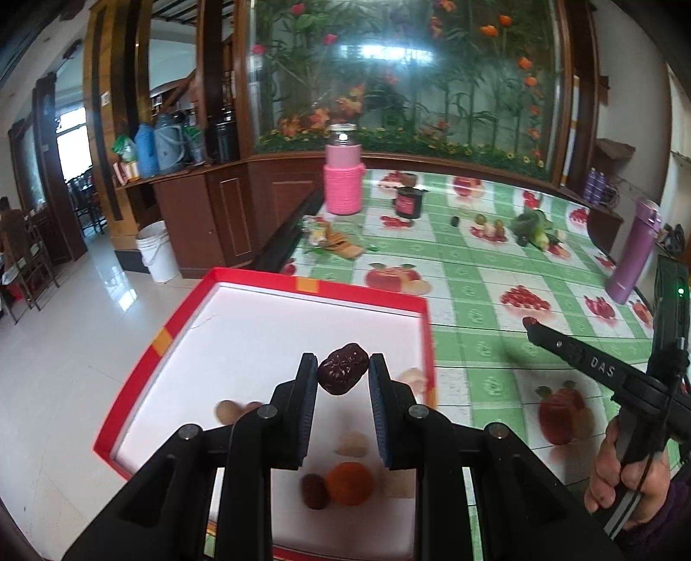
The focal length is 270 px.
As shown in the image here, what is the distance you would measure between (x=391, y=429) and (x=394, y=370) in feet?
0.568

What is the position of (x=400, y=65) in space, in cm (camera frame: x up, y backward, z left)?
(112.1, -94.3, -28.8)

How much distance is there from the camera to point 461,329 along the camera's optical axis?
0.288 metres

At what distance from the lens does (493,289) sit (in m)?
0.341

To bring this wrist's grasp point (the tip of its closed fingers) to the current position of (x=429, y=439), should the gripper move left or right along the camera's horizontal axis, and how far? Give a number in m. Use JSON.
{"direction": "right", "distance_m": 0.025}

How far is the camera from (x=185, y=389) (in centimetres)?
20.4

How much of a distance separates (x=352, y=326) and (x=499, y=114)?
1510 mm

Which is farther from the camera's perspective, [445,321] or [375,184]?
[375,184]

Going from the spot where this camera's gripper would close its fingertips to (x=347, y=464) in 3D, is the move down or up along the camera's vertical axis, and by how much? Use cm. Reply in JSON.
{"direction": "down", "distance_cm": 8.0}

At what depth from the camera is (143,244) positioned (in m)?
1.418

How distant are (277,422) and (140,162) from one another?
1.809 meters

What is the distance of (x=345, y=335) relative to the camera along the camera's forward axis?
10.73 inches

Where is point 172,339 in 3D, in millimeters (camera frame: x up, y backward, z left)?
(-50, -234, 178)

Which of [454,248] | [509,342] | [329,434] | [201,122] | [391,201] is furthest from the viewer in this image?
[201,122]

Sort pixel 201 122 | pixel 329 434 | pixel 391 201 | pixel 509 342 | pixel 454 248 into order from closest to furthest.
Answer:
pixel 329 434, pixel 509 342, pixel 454 248, pixel 391 201, pixel 201 122

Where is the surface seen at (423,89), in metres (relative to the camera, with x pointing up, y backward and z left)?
(1.031, -1.023, -0.413)

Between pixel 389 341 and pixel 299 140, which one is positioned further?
pixel 299 140

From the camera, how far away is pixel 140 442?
153 mm

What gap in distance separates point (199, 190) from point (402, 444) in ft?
4.985

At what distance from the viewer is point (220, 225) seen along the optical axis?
1389 millimetres

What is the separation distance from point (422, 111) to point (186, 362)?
1.442m

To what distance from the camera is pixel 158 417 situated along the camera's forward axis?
0.176m

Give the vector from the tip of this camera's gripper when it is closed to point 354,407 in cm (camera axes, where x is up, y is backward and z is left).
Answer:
(-6.2, -7.8, -1.0)

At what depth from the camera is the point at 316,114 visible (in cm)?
112.5

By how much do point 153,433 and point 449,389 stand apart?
27.6cm

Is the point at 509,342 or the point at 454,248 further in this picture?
the point at 454,248

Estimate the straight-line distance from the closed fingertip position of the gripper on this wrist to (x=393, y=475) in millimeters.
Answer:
98
